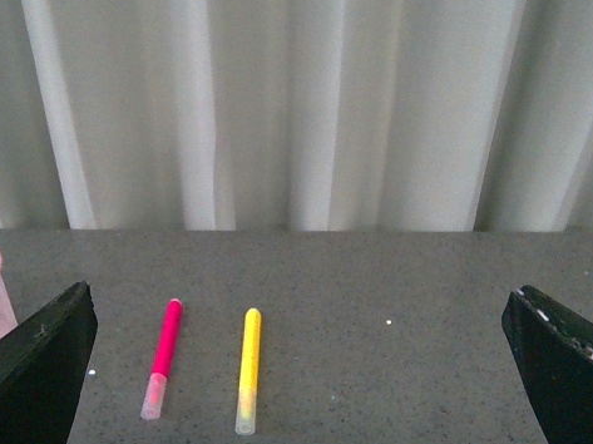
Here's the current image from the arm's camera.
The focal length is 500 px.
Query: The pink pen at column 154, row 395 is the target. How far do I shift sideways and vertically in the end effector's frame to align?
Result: 9.0 centimetres to the left, 29.4 centimetres down
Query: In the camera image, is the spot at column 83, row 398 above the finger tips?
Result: no
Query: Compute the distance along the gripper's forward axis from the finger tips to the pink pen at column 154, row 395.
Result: 20.1 centimetres
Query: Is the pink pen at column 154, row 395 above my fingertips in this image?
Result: no
